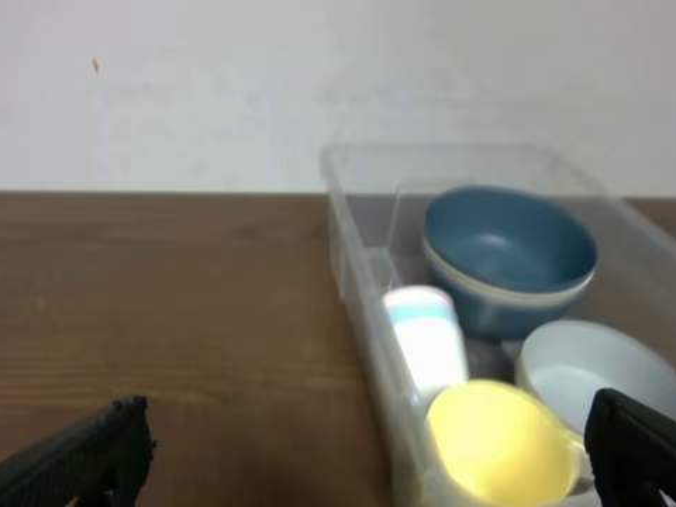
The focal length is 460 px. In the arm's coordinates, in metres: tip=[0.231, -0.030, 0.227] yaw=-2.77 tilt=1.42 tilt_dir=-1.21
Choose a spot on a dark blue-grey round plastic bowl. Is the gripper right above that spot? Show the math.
Dark blue-grey round plastic bowl: at (511, 240)
Going straight down, the gripper lands: below the image
Offset right in the image ≈ 0.184 m
Offset up in the image ≈ 0.359 m
Image right, in the arm's axes = (cos(yaw), sin(yaw)) = (cos(-2.77), sin(-2.77)) = (-0.932, -0.363)
Image up, in the arm's axes = (-sin(yaw), cos(yaw)) = (0.363, -0.932)
Move = offset right × image right + offset up × image up = 0.184 × (-0.932, -0.363) + 0.359 × (0.363, -0.932) = (-0.041, -0.401) m
Goal = tip + move = (0.231, -0.030) + (-0.041, -0.401) = (0.190, -0.431) m
Distance to move = √((-0.041)² + (-0.401)²) = 0.403 m
Lined up (within 0.02 m)? 0.403 ≥ 0.02, so no
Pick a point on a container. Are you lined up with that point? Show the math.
Container: at (658, 296)
Going straight down, the gripper lands: below the image
Offset right in the image ≈ 0.272 m
Offset up in the image ≈ 0.242 m
Image right, in the arm's axes = (cos(yaw), sin(yaw)) = (cos(-2.77), sin(-2.77)) = (-0.932, -0.363)
Image up, in the arm's axes = (-sin(yaw), cos(yaw)) = (0.363, -0.932)
Move = offset right × image right + offset up × image up = 0.272 × (-0.932, -0.363) + 0.242 × (0.363, -0.932) = (-0.166, -0.324) m
Goal = tip + move = (0.231, -0.030) + (-0.166, -0.324) = (0.065, -0.354) m
Distance to move = √((-0.166)² + (-0.324)²) = 0.364 m
Lined up (within 0.02 m)? 0.364 ≥ 0.02, so no
